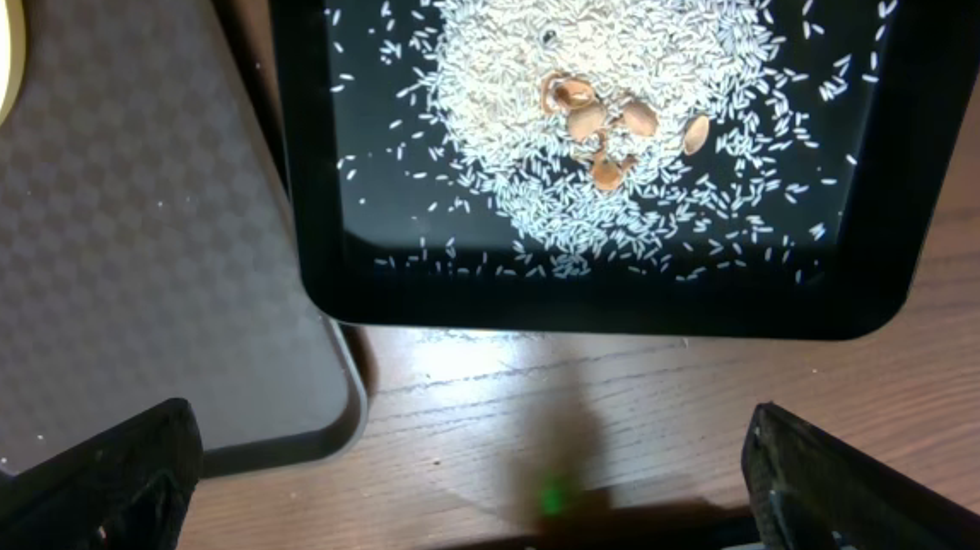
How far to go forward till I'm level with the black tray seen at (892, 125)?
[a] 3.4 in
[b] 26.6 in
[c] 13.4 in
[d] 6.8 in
[d] 6.8 in
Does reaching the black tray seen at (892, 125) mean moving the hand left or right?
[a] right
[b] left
[a] right
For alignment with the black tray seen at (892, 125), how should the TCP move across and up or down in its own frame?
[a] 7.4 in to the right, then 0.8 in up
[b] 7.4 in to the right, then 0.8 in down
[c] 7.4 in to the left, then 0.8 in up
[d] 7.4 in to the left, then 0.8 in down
[a] 7.4 in to the right, then 0.8 in up
